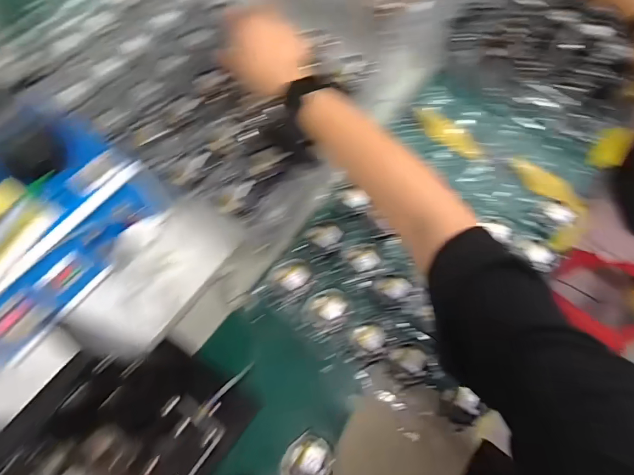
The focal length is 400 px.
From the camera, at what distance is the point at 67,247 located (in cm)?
43.4

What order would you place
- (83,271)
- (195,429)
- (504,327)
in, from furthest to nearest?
(83,271) > (195,429) > (504,327)

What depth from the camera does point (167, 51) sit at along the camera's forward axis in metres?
0.583

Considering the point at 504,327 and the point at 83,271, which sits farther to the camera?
the point at 83,271

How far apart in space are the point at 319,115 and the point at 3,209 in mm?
307

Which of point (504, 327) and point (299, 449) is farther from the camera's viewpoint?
point (299, 449)

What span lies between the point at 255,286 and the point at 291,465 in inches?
7.63

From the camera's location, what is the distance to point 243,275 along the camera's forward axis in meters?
0.486

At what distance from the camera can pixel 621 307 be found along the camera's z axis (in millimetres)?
1108

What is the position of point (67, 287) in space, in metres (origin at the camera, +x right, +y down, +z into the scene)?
(-0.264, 0.053, 0.455)

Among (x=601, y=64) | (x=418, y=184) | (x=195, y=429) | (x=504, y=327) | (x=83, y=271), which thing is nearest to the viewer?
(x=504, y=327)

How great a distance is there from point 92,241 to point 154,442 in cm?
21.9

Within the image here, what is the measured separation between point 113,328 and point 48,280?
0.078 metres

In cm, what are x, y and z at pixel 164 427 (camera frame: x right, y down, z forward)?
(-13.5, 16.9, 37.3)

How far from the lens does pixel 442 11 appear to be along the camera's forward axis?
57.3 centimetres

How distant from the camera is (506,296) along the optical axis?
266 millimetres

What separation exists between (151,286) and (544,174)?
0.534m

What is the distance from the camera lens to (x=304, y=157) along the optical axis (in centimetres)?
46.4

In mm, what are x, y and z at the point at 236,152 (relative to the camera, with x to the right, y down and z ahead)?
(-95, -102, 491)

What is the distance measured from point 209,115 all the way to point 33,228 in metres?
0.228

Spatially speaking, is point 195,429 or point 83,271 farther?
point 83,271

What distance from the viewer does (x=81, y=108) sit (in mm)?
531

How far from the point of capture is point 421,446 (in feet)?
1.374
